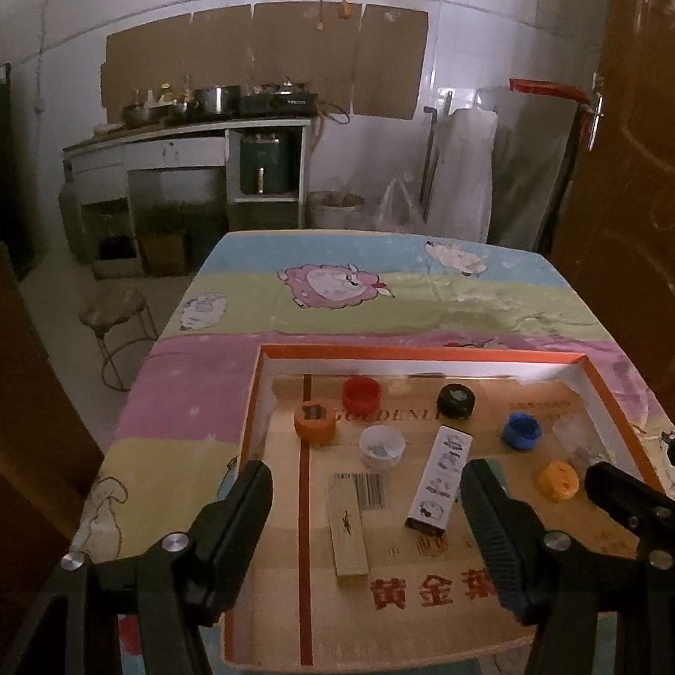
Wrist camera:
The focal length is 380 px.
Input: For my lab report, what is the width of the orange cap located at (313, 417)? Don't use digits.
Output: three centimetres
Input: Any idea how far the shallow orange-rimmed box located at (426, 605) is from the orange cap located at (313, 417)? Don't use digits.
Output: fourteen centimetres
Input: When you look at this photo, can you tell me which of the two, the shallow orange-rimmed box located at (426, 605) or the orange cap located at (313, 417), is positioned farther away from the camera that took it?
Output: the orange cap
